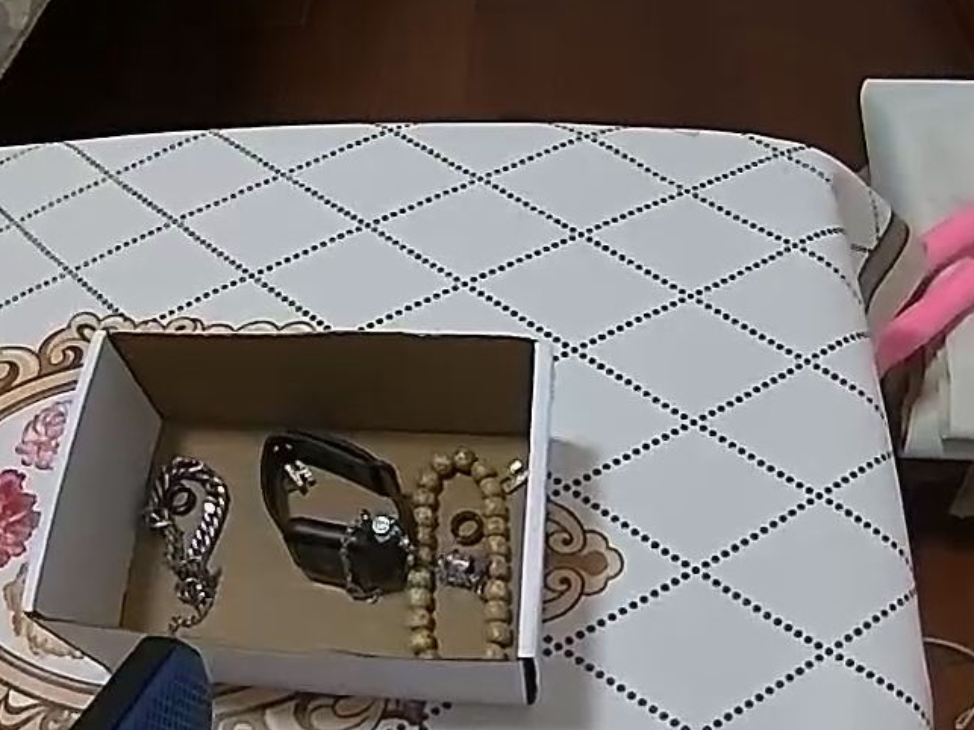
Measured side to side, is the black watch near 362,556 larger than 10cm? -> No
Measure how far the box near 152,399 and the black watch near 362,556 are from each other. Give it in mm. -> ~121mm
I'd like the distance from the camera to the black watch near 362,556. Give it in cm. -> ~32.8cm
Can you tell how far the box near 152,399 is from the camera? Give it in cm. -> ~36.1cm
